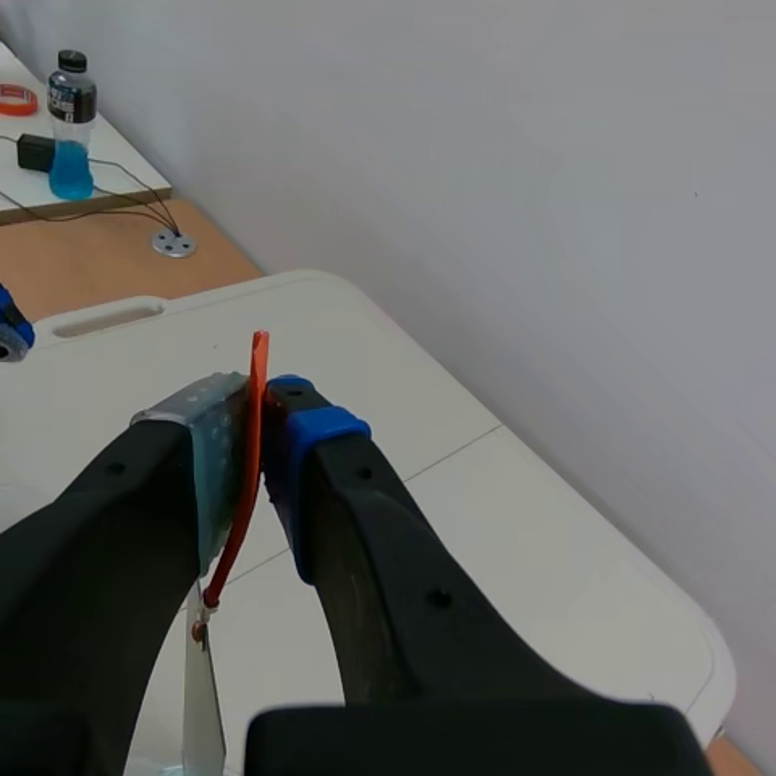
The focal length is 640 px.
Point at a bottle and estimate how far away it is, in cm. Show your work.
Position in the image: (71, 89)
Endpoints: (72, 50), (72, 199)
Apparent size = 199 - 50 = 149 px
Actual size: about 22.0 cm
Depth = focal length * actual size / apparent size = 640 * 22.0 / 149 = 94.5 cm
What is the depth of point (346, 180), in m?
0.83
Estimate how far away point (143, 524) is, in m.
0.09
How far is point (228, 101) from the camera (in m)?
0.95
